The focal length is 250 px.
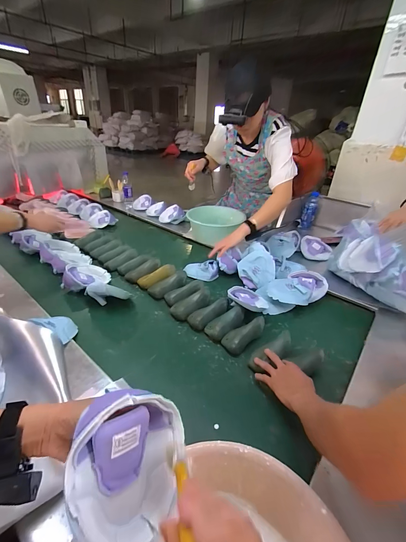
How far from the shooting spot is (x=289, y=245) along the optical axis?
1.22m

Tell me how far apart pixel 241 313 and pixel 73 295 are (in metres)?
0.61

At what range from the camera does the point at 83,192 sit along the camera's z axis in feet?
6.75

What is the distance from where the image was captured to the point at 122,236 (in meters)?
1.57

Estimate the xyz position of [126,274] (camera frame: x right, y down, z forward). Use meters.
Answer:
(-0.316, 0.014, 1.051)

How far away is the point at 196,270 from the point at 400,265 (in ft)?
2.42

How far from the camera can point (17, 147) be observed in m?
1.62

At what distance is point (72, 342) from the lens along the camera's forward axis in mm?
711

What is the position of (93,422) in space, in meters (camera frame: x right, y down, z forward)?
(-0.114, 0.158, 0.265)

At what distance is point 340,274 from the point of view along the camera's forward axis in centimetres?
102.8

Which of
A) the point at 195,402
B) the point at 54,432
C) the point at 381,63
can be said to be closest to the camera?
the point at 54,432

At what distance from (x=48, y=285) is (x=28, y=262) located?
233 mm

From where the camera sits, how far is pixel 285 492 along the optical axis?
35.7cm

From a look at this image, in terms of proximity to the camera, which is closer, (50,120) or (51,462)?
(51,462)

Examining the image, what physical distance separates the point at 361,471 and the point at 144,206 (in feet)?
5.88

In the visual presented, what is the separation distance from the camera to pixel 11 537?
0.43 meters

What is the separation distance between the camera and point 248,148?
1.22 m

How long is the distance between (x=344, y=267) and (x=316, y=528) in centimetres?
86.3

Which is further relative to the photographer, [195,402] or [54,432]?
[195,402]

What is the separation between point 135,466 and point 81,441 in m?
0.08

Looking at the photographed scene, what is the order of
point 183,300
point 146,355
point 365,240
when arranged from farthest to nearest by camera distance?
point 365,240, point 183,300, point 146,355

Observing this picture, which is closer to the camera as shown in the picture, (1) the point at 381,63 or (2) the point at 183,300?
(2) the point at 183,300

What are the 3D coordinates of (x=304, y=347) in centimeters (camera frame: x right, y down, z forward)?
(31.1, 23.7, 78.2)
